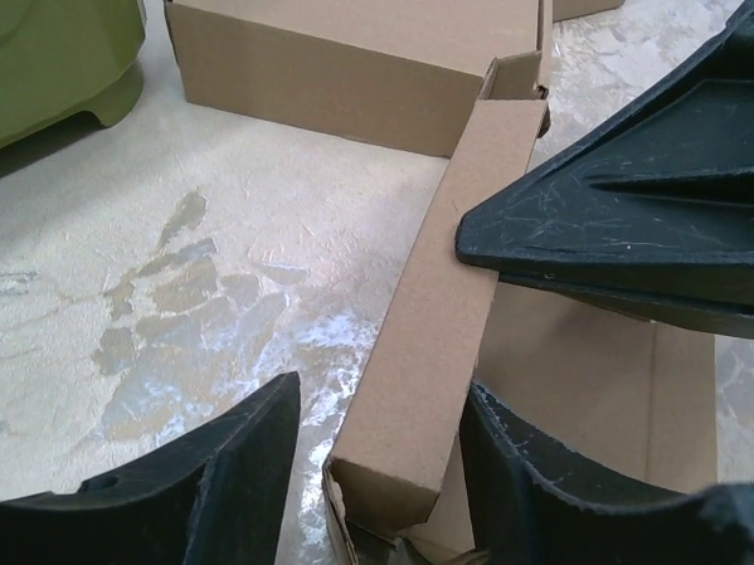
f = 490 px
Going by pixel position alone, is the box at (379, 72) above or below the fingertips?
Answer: above
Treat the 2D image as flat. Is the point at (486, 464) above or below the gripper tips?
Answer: below
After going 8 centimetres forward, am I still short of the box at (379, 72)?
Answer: yep
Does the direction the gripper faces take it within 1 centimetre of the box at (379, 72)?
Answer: nope
